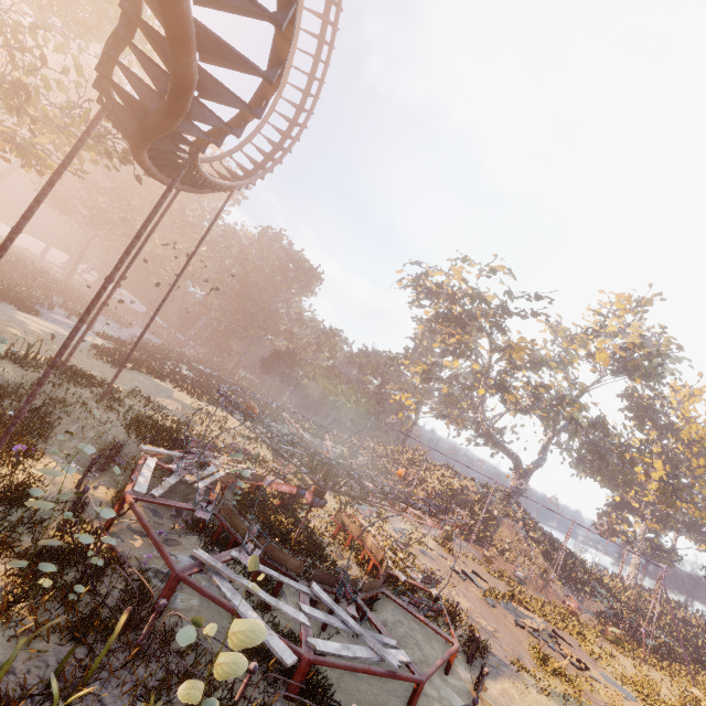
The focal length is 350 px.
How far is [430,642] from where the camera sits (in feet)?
38.3

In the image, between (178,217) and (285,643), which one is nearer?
(285,643)

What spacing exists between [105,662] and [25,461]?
6.24 meters

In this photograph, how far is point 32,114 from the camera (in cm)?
1730

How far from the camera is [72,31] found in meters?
17.0

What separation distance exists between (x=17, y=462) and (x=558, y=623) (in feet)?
89.7

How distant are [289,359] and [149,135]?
48560mm

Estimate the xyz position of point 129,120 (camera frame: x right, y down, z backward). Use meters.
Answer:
(-5.07, -5.27, -8.02)

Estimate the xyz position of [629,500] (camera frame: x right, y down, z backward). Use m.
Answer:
(42.27, 22.53, -54.00)

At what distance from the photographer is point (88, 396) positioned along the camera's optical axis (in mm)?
14719

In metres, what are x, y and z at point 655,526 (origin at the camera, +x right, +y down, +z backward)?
(44.85, 25.73, -52.28)

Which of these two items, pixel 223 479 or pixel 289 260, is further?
pixel 289 260

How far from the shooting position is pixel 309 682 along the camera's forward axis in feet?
23.4

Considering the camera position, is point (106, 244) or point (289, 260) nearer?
point (289, 260)

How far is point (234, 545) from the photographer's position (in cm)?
1010

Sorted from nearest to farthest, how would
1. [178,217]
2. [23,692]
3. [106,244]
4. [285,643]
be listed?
[23,692] < [285,643] < [178,217] < [106,244]

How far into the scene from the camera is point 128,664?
6059 mm

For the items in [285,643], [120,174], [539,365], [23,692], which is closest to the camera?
[23,692]

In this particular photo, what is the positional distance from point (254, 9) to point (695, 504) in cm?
6776

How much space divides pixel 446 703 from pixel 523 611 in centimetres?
1398

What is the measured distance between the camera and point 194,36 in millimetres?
4500

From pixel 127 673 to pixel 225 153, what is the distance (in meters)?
20.8

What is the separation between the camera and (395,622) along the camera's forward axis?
11.7m
